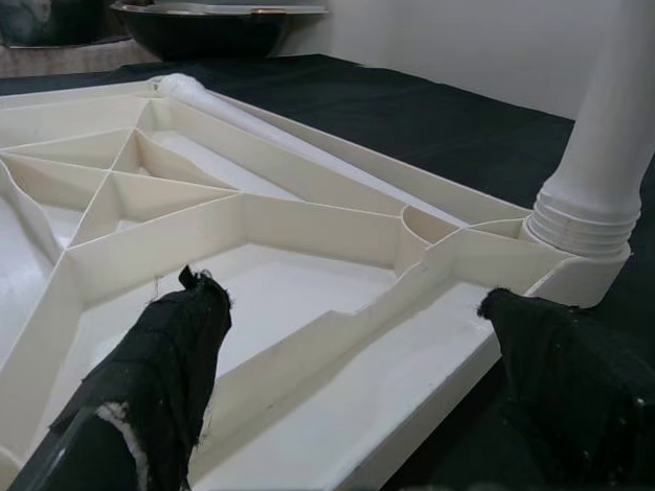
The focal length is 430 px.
Question: Please estimate how far the spot at pixel (265,451) lies from the spot at pixel (57,204). [inches]
Answer: 9.8 in.

Question: Tell me the distance from the viewpoint to the spot at pixel (57,204). [inches]
Answer: 11.8 in.

Question: Which of the spot at pixel (217,138) and the spot at pixel (343,218) is the camera farther from?
Answer: The spot at pixel (217,138).

Question: How much is the distance from the spot at pixel (404,68) to the spot at pixel (343,218)? [inches]
Answer: 25.8 in.

Question: Of the spot at pixel (452,195) and the spot at pixel (265,451), is the latter farther from the camera?
Answer: No.

